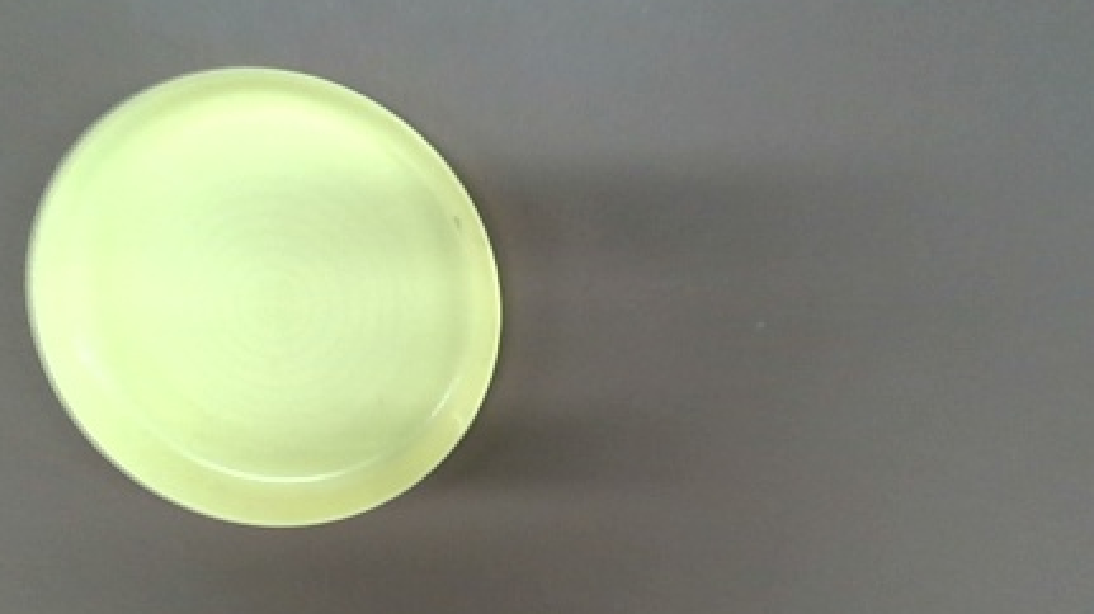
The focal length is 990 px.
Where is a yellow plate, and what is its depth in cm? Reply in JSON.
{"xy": [267, 293], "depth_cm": 39.8}
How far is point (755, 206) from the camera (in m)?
0.388
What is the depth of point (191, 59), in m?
0.371
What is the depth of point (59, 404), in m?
0.420
